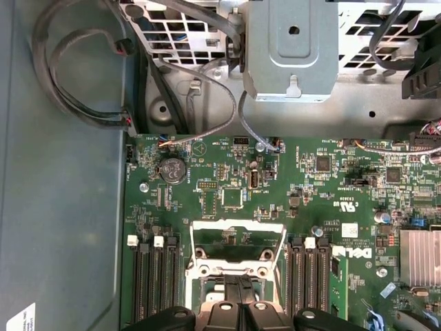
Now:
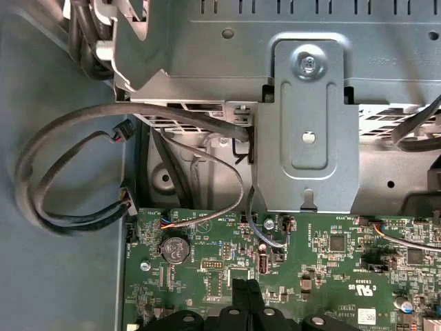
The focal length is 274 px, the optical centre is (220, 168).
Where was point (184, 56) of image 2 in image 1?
out of view
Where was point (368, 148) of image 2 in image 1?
[352, 82]
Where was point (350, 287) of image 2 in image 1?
[335, 204]
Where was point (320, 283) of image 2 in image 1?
[307, 201]
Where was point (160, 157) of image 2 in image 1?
[158, 88]
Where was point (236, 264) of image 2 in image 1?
[230, 184]
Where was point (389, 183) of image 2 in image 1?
[371, 113]
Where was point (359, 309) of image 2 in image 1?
[343, 224]
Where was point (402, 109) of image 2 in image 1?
[377, 11]
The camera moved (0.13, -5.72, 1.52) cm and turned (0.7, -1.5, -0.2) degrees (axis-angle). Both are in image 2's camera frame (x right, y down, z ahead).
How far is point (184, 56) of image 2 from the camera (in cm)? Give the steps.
Match in image 1: out of view, so can't triangulate
Depth by eye ≈ 13.5 cm
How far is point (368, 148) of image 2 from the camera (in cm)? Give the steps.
Match in image 1: (352, 82)
Lens distortion: small
Without the rotation = (352, 82) rotated by (-0.7, 1.5, 0.2) degrees = (361, 85)
Parallax in y = 85 - 148 = -63 px
Pixels from centre = 85 - 168 = -83 px
Depth = (focal length * move down - pixels from centre * move ahead) / parallax = (274 * (-5.72) - (-83) * 1.52) / (-63) = (-1567.28 - (-126.16)) / (-63) = -1441.12 / (-63) = 22.9 cm
